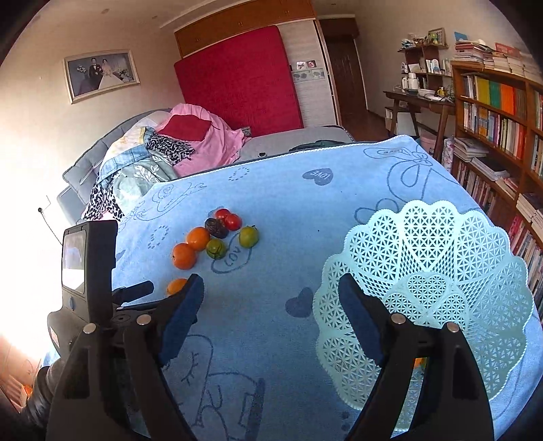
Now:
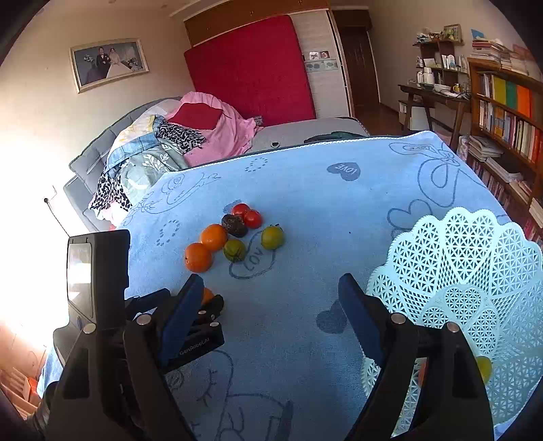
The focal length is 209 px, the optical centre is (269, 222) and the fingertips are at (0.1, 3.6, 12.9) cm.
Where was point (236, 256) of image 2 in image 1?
[217, 253]
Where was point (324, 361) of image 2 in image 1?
[292, 342]
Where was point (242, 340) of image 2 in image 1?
[220, 325]
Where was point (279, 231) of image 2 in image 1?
[254, 231]
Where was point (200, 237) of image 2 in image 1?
[186, 238]
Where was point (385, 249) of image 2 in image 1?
[343, 240]
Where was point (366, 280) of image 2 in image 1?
[322, 266]
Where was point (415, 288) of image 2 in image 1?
[375, 276]
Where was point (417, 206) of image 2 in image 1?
[385, 204]
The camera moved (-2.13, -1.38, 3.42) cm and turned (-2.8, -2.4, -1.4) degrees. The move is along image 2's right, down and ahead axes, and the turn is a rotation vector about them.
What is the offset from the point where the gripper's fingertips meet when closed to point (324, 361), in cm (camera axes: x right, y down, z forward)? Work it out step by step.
In image 1: (292, 342)
Lens distortion: too large to triangulate
Estimated depth ≈ 15.0 cm
Right of the camera ≈ 4.9 cm
Down from the camera ≈ 12.2 cm
Offset = (right, down, depth) − fingertips = (4.9, 12.2, 15.0) − (0.1, 3.6, 12.9) = (4.8, 8.6, 2.1) cm
Would the fingertips close on that exact spot? no
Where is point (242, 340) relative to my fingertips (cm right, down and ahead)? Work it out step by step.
In image 1: (220, 325)
Lens distortion: too large to triangulate
Estimated depth ≈ 18.4 cm
Right of the camera ≈ -2.7 cm
Down from the camera ≈ 11.8 cm
Offset = (right, down, depth) − fingertips = (-2.7, 11.8, 18.4) − (0.1, 3.6, 12.9) = (-2.8, 8.2, 5.5) cm
Would the fingertips close on that exact spot? no
